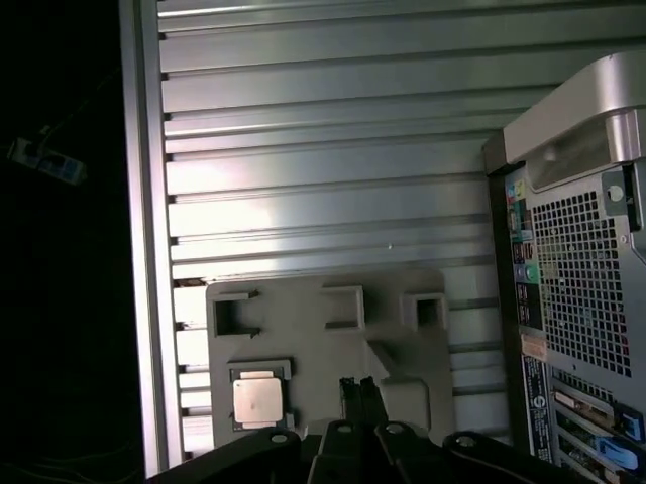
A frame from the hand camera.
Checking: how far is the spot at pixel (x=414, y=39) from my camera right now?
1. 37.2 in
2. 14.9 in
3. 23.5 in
2. 14.9 in
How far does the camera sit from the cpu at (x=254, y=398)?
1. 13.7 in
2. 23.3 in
1. 13.7 in
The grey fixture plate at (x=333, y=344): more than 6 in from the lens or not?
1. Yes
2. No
1. Yes
